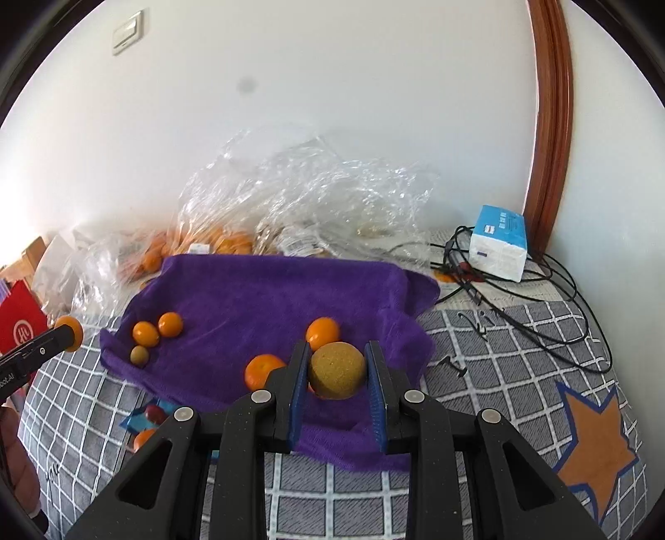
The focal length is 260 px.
Find the real distance, not the image one, between the point at (365,445) and the point at (206,181).
about 41.6 cm

Quick sanity check: the point at (359,272) more than 20 cm out from the camera?
yes

For this image, determine the depth of the point at (417,396).
about 7.6 cm

When you look at this picture and think about how far things are from the camera, which would you say is nearer, the point at (314,202) or the point at (365,445)?
the point at (365,445)

Estimate depth: the point at (161,381).
about 18.6 cm

What is the depth value of the point at (194,289)?
about 33.2 cm

distance camera the point at (206,181)
about 35.6 cm

